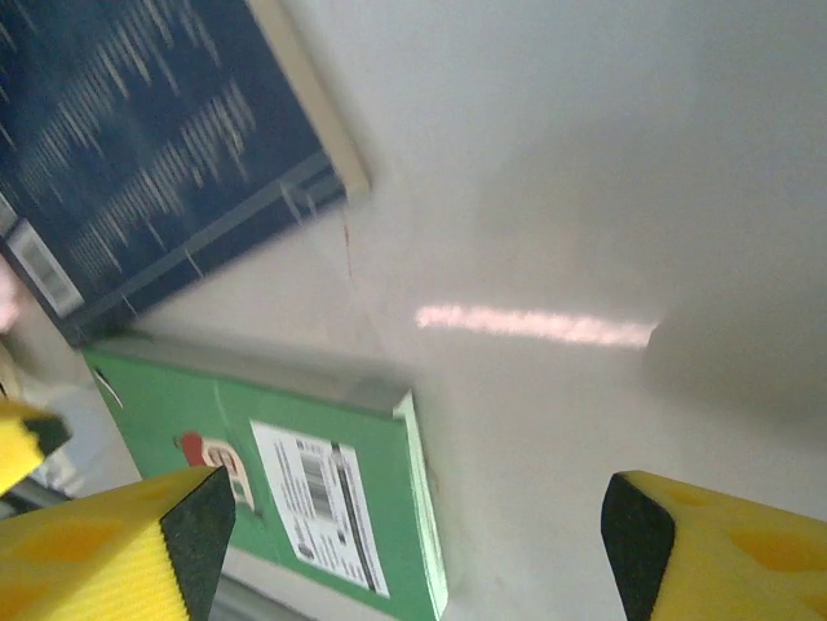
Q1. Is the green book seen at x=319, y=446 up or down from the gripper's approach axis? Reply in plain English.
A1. Move the gripper down.

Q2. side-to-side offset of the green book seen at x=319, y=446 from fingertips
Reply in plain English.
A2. About 2.9cm to the left.

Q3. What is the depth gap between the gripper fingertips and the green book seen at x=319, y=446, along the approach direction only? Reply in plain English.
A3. About 4.9cm along the axis.

